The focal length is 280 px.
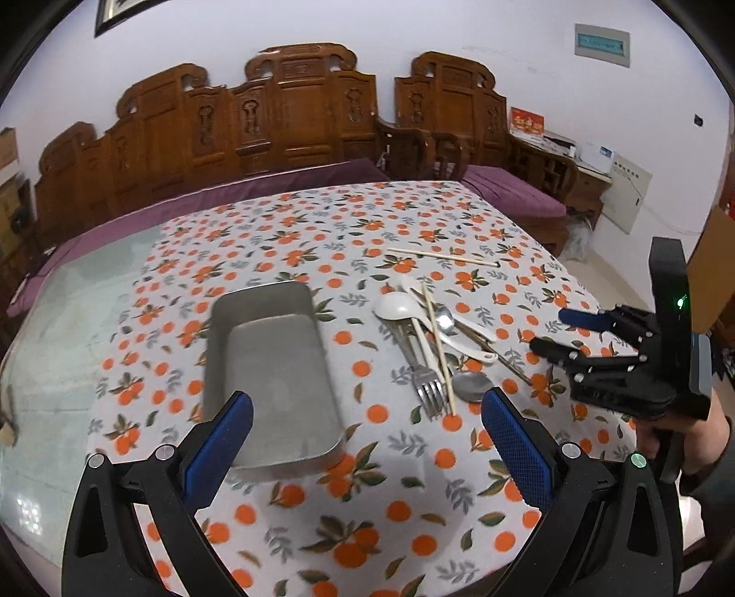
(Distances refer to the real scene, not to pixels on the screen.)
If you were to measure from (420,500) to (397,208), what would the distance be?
1.825 ft

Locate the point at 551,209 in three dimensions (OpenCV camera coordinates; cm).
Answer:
(79.9, -44.6, 97.5)

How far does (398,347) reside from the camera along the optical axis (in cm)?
33.1

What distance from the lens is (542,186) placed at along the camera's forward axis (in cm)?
115.3

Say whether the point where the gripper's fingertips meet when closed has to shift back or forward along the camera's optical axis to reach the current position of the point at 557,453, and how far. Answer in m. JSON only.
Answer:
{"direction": "back", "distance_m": 0.066}

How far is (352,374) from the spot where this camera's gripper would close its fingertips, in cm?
17.6

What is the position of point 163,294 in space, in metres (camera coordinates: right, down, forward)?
(-0.344, -0.031, 0.387)

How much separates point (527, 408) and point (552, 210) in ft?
3.584

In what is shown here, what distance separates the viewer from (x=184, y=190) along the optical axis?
3.410 feet

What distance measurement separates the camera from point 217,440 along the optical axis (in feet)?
0.262

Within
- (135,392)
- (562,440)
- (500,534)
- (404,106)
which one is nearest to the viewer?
(500,534)

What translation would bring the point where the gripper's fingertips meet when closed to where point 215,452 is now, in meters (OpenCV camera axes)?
(-0.051, 0.012, -0.054)

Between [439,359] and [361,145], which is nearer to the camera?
[439,359]

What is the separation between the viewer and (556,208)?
3.213 ft

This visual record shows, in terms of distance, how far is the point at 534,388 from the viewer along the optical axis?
288mm

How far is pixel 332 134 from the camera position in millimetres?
1122

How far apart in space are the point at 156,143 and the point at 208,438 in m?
1.496

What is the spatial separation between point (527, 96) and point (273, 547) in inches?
83.68

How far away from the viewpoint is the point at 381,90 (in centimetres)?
108.6

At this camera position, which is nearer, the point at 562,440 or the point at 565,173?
the point at 562,440

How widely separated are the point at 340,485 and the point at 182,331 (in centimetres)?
29.1

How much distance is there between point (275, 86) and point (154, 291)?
113.1 centimetres

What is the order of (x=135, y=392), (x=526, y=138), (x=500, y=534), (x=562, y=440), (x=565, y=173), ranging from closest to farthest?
(x=500, y=534) < (x=562, y=440) < (x=135, y=392) < (x=565, y=173) < (x=526, y=138)

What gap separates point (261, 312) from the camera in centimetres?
34.4

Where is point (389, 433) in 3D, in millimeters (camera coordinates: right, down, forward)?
(22, 117, 256)

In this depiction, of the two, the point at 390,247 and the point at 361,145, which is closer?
the point at 390,247

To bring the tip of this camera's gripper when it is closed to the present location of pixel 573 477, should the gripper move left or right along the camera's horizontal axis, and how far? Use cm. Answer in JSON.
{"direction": "right", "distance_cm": 5.8}
